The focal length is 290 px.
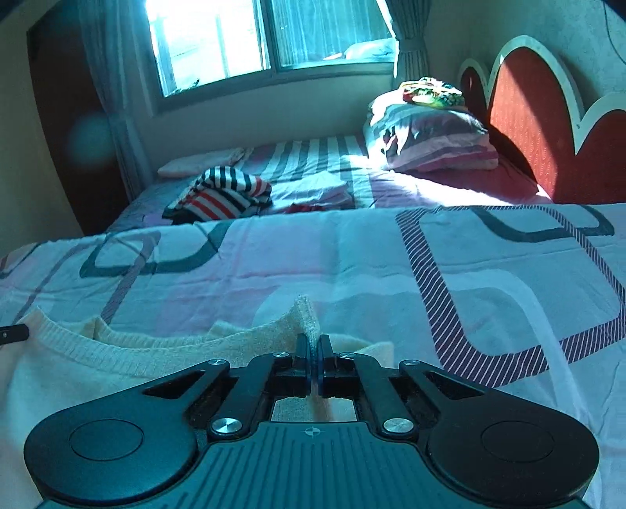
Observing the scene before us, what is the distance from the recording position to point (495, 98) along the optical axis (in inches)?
40.27

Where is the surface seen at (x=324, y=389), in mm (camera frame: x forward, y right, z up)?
(91, 4, -39)

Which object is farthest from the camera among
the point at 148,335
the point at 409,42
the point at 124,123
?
the point at 124,123

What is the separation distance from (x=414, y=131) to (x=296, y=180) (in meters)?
0.519

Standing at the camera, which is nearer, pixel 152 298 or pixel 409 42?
pixel 152 298

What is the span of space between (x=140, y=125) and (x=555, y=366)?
2.254 metres

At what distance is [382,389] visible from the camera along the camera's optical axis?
7.2 centimetres

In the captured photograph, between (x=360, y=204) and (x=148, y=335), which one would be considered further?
(x=360, y=204)

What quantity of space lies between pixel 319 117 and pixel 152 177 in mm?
1211

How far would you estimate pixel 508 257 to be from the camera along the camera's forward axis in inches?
9.87

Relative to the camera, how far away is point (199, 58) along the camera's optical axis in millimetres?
1487

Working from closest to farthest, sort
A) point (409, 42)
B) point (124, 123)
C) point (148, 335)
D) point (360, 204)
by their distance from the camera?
point (148, 335) < point (360, 204) < point (409, 42) < point (124, 123)

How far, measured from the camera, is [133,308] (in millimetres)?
267

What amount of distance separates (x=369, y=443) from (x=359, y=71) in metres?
1.883

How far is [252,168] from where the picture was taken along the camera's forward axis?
54.49 inches

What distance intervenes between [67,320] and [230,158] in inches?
55.67

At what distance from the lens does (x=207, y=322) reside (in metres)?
0.239

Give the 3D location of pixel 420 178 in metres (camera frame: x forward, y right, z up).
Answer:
(1.033, 0.414, 0.352)

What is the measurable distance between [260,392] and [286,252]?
237 millimetres

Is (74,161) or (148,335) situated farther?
(74,161)

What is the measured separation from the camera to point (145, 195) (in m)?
1.365

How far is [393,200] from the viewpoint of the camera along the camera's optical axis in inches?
36.55

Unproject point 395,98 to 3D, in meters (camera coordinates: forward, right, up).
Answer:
(1.189, 0.395, 0.826)
